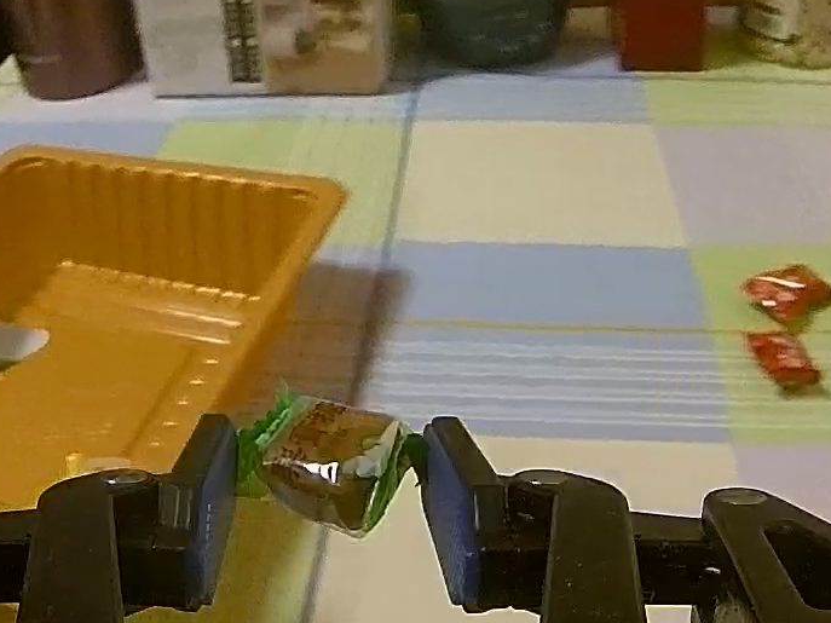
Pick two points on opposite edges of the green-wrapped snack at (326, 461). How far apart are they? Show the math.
Real size ≈ 1.9 cm
Edge pixels: (304, 516), (348, 408)
Size in the image = sqrt((348 - 304)^2 + (516 - 408)^2) = 117 px
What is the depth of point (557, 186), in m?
0.55
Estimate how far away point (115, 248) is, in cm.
51.5
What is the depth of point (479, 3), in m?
0.66
